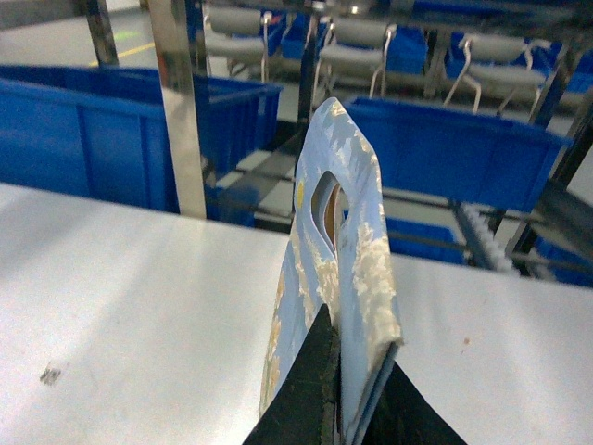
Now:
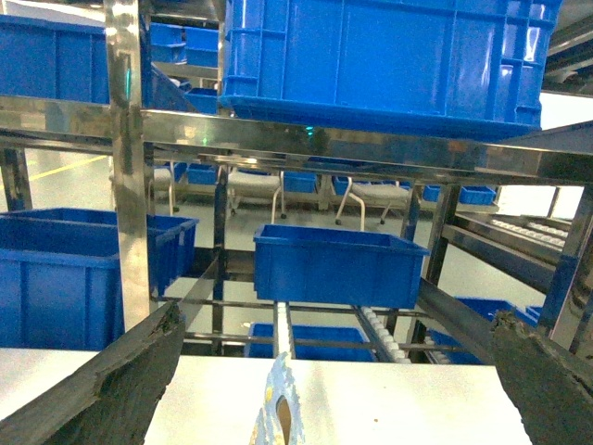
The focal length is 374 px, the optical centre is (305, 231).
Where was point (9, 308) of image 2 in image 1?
[74, 159]
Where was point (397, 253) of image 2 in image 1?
[524, 140]
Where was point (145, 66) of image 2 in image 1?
out of view
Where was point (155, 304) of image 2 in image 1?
[209, 164]
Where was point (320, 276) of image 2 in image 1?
[415, 161]
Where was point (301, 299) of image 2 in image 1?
[390, 185]
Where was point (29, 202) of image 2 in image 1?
[115, 61]
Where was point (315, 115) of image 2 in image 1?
out of view
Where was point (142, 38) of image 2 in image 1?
out of view
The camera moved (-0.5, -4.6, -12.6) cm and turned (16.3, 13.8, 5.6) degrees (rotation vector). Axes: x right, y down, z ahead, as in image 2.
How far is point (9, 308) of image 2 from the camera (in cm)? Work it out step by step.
Match in image 1: (74, 159)
Lens distortion: small
Without the rotation = (74, 159) rotated by (-16.3, -13.8, -5.6) degrees = (-75, 296)
Parallax in x = -75 - 9 = -84 px
Pixels from centre = -75 - 305 = -380 px
Depth = (focal length * move right - pixels from centre * move ahead) / parallax = (374 * (-0.5) - (-380) * (-12.6)) / (-84) = (-187 - 4788) / (-84) = -4975 / (-84) = 59.2 cm
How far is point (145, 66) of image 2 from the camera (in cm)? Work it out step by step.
Match in image 1: out of view, so can't triangulate
Estimated depth ≈ 45.0 cm
